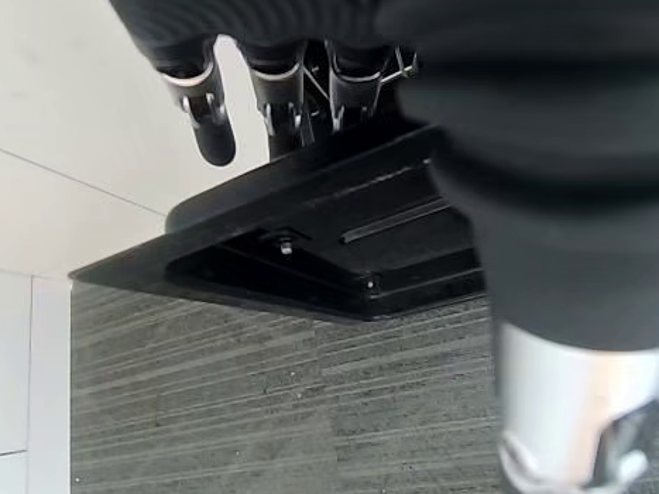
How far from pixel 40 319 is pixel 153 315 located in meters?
0.235

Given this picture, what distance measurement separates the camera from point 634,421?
0.067 meters

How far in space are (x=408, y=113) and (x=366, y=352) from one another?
2.272ft

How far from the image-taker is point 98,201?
0.743 metres

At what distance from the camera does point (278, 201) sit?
0.126 meters

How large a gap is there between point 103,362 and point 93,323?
10.2cm

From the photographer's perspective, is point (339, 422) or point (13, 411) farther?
point (13, 411)

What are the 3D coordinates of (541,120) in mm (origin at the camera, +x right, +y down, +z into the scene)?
(24, -14, 49)

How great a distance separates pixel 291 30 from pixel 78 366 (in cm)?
119.1

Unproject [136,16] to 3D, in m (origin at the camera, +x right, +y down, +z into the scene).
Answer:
(-0.034, -0.040, 0.079)

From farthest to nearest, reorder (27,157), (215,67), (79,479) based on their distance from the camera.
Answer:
(79,479)
(27,157)
(215,67)

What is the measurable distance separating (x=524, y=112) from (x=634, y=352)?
3.8cm

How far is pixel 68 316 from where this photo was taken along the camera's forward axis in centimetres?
101.8

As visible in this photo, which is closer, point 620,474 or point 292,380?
point 620,474

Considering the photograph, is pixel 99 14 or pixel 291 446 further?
pixel 291 446

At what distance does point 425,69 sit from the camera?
0.062 metres

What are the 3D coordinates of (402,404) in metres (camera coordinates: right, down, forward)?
(0.115, 0.251, 0.679)

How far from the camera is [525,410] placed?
72 mm

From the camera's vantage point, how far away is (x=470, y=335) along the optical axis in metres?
0.655

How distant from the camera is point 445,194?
64 millimetres

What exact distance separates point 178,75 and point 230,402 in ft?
2.639

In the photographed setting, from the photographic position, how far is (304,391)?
2.510 ft

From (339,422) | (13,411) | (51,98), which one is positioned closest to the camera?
(51,98)
